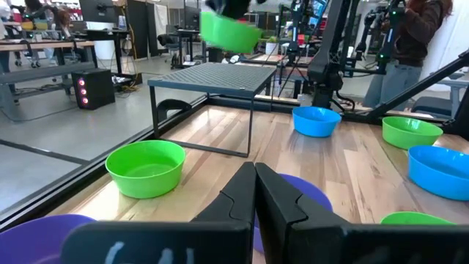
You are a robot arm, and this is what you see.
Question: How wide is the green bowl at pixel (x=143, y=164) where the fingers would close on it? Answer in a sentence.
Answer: It measures about 0.115 m.

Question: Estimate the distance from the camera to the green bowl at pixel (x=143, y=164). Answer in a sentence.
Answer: Its depth is about 0.419 m.

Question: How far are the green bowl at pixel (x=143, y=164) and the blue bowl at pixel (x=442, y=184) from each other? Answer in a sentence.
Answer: My estimate is 0.491 m.

